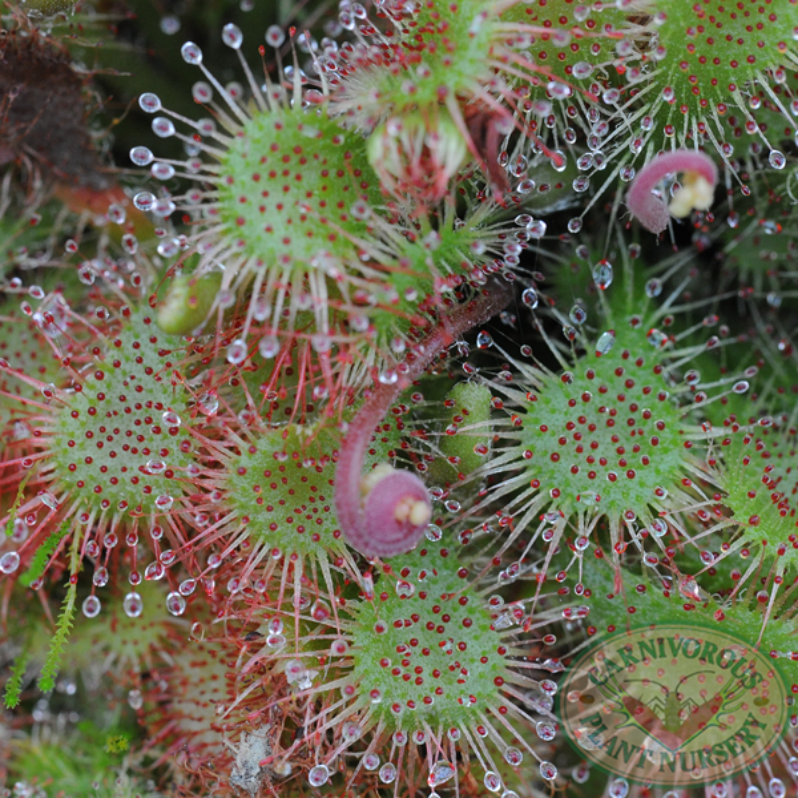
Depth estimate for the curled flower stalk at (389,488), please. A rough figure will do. about 5 centimeters
